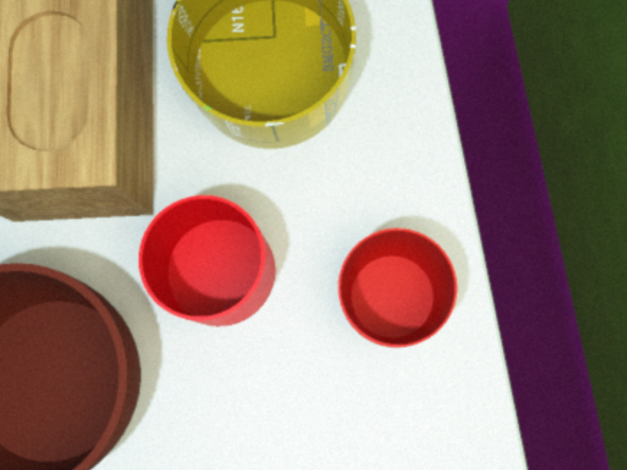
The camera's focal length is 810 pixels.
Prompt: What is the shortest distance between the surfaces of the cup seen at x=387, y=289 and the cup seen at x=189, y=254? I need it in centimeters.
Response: 3

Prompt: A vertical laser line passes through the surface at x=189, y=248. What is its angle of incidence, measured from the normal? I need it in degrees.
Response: 0

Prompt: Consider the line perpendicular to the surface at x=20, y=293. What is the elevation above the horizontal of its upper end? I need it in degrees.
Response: 13

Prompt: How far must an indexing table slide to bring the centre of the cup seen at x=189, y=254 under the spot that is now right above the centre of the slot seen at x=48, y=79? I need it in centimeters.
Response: 11

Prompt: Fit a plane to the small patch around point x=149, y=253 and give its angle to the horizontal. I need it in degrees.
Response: 89

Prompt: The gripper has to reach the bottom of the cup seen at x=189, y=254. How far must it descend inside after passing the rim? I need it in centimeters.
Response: 5

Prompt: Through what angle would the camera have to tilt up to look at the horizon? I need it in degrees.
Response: 80

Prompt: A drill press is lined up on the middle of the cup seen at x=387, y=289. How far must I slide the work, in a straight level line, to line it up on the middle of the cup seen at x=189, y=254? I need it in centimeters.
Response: 9

